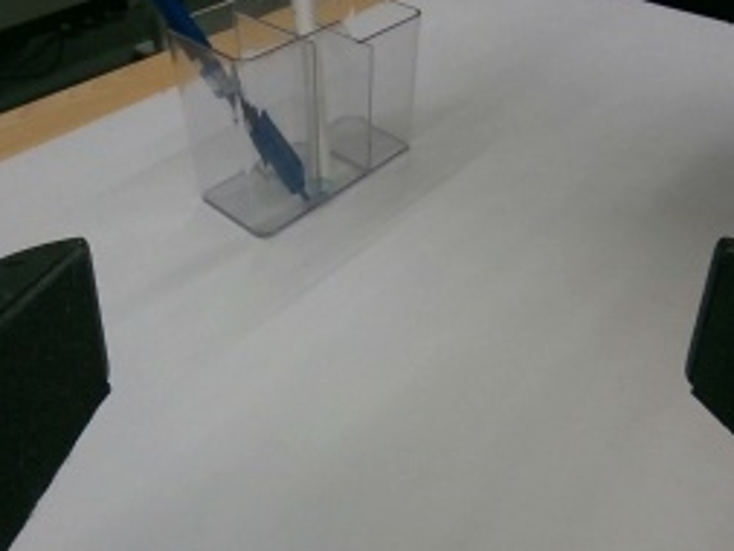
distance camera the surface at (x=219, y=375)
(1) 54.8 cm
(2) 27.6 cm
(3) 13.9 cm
2
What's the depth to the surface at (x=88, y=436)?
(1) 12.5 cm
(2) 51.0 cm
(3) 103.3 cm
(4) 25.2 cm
4
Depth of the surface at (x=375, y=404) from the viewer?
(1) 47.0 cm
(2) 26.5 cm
2
